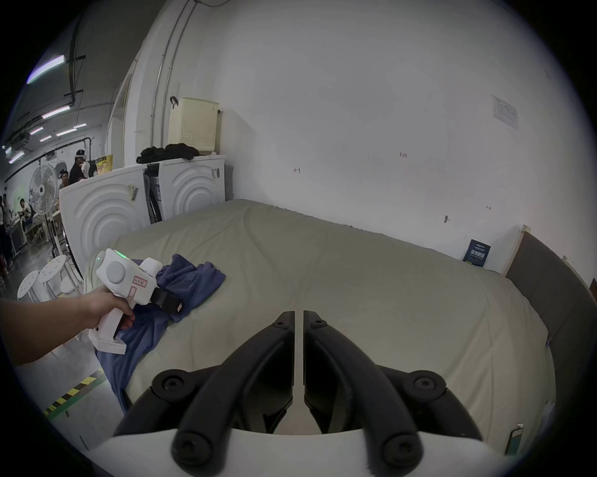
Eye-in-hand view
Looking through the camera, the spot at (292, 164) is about 44.6 in away.
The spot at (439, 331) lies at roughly 13.0 in from the camera.
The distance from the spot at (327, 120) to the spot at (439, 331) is 45.4 in.
